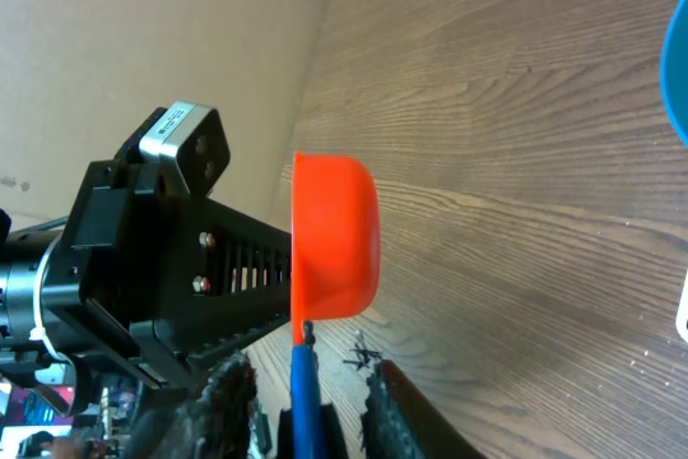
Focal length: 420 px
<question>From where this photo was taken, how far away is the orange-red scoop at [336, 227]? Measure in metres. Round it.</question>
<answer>It's 0.13 m away.</answer>
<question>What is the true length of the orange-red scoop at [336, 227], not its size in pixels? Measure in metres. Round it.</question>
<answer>That's around 0.06 m.</answer>
